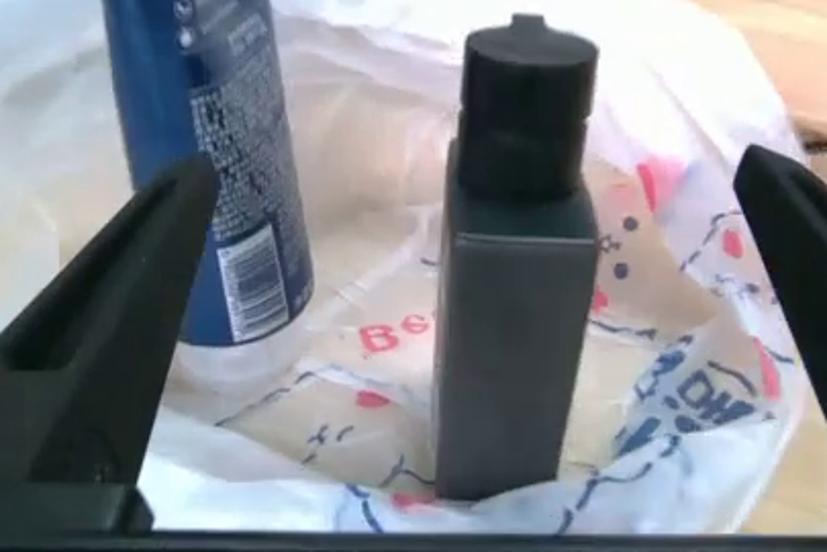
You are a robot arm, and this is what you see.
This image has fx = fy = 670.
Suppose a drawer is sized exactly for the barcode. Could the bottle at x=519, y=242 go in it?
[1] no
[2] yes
[1]
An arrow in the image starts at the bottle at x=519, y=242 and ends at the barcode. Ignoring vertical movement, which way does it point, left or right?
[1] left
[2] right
[1]
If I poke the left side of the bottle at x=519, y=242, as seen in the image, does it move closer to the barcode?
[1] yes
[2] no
[2]
